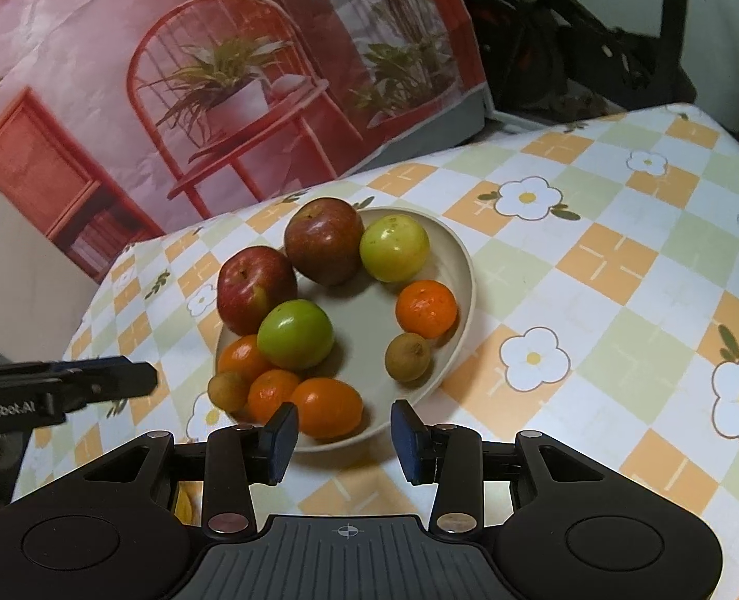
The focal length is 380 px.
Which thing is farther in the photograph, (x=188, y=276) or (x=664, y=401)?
(x=188, y=276)

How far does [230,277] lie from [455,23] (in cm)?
105.8

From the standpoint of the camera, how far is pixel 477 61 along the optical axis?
100.0 centimetres

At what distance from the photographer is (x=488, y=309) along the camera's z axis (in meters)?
0.241

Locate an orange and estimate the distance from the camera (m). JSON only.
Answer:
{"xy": [328, 406], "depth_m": 0.202}

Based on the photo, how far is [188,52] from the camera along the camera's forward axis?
0.630 meters

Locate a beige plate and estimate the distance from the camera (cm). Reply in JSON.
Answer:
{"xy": [466, 273], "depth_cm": 23.5}

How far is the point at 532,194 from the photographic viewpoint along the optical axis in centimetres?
28.7

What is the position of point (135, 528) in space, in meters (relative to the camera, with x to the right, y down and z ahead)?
(-0.038, 0.037, 0.046)

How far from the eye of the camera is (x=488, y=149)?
1.154 ft

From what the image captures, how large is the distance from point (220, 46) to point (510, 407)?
2.817 feet

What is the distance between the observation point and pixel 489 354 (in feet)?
0.725

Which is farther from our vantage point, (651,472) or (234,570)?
(651,472)

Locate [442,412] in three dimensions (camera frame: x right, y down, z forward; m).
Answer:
(0.042, 0.063, 0.211)

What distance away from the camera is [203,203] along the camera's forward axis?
83.6 cm

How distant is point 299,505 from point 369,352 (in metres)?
0.108

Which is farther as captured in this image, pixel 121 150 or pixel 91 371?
pixel 121 150

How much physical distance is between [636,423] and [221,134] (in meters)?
0.886

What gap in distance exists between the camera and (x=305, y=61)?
2.561 feet
